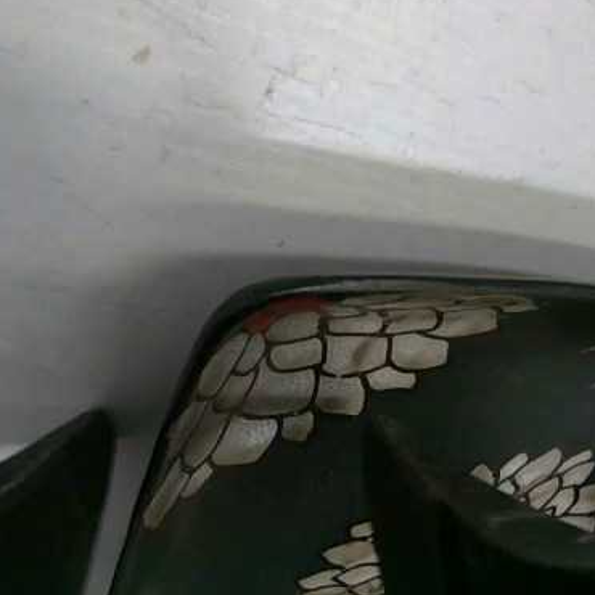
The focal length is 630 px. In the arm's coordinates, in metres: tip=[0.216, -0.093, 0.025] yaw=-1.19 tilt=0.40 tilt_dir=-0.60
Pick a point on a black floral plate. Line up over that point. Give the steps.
Black floral plate: at (592, 402)
Going straight down, the gripper lands at: (233, 427)
Offset right in the image ≈ 0.112 m
Offset up in the image ≈ -0.024 m, ignoring height (the point only appears above the landing spot because of the viewpoint)
Image right, in the arm's axes = (cos(yaw), sin(yaw)) = (cos(-1.19), sin(-1.19)) = (0.372, -0.928)
Image up, in the arm's axes = (-sin(yaw), cos(yaw)) = (0.928, 0.372)
Move = offset right · image right + offset up · image up = 0.112 · (0.372, -0.928) + (-0.024) · (0.928, 0.372) = (0.019, -0.113) m
Target = tip + move = (0.216, -0.093) + (0.019, -0.113) = (0.235, -0.206) m
Length of the move = √(0.019² + (-0.113)²) = 0.115 m
Lined up before moving (within 0.02 m)? 0.115 ≥ 0.02, so no
